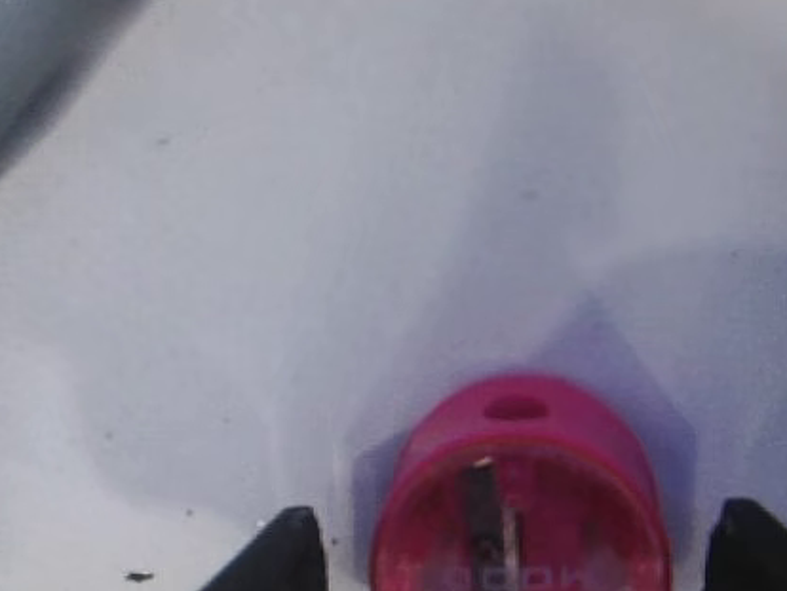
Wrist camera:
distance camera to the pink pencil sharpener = 11 cm
